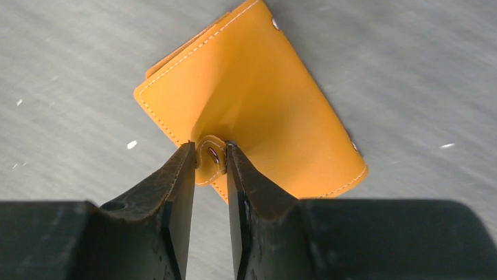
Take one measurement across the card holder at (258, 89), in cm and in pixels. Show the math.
Actual size: about 6.9 cm
Edge pixels: (198, 160), (315, 83)
Size in pixels = sqrt((315 - 198)^2 + (160 - 83)^2) = 140 px
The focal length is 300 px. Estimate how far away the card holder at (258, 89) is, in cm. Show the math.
Distance = focal length * actual size / size in pixels = 300 * 6.9 / 140 = 14.8 cm
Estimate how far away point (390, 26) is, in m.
0.133
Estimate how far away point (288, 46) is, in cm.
13.9
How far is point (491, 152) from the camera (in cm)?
14.5
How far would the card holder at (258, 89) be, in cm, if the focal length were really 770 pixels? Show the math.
Distance = focal length * actual size / size in pixels = 770 * 6.9 / 140 = 38.0 cm
